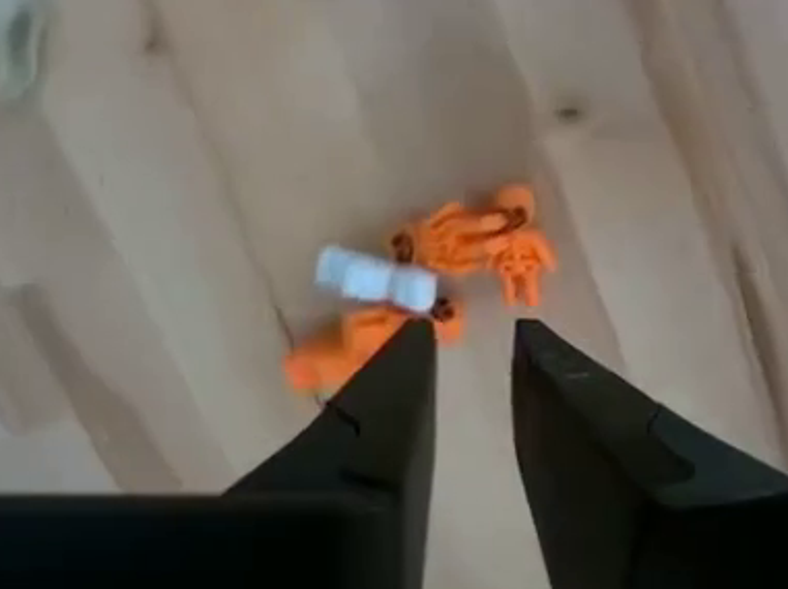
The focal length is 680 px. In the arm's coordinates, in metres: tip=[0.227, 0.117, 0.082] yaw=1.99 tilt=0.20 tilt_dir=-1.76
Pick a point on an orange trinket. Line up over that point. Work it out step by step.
Orange trinket: at (478, 244)
Where the gripper would land: (509, 245)
Error right in the picture ≈ -0.008 m
Error up in the picture ≈ 0.000 m
Picture right, in the arm's axes = (cos(yaw), sin(yaw)) = (cos(1.99), sin(1.99)) = (-0.407, 0.913)
Picture up, in the arm's axes = (-sin(yaw), cos(yaw)) = (-0.913, -0.407)
Move = error right * picture right + error up * picture up = -0.008 * (-0.407, 0.913) + 0.000 * (-0.913, -0.407) = (0.003, -0.007) m
Target = tip + move = (0.227, 0.117) + (0.003, -0.007) = (0.230, 0.110) m
Distance to move = sqrt(0.003^2 + (-0.007)^2) = 0.008 m
Lined up already (within 0.02 m)? 0.008 < 0.02, so yes
